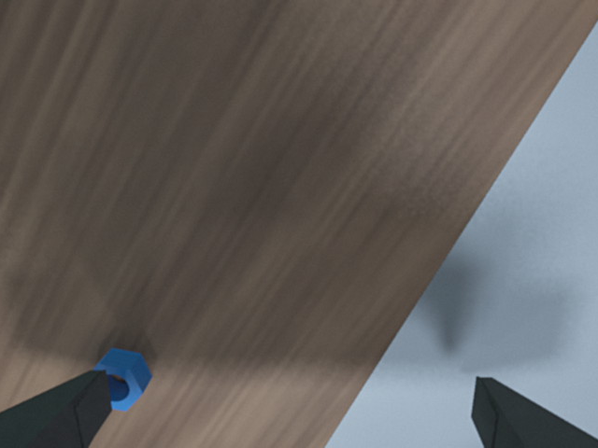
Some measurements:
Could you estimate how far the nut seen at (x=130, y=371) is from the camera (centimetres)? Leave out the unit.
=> 13.7
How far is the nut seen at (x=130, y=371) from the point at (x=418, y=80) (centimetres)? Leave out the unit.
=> 11.8
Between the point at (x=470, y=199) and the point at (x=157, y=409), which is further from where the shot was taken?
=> point at (x=157, y=409)
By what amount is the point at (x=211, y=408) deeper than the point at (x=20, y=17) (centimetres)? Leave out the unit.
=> 3.6
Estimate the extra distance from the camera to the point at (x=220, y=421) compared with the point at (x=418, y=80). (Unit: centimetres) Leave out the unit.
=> 3.9
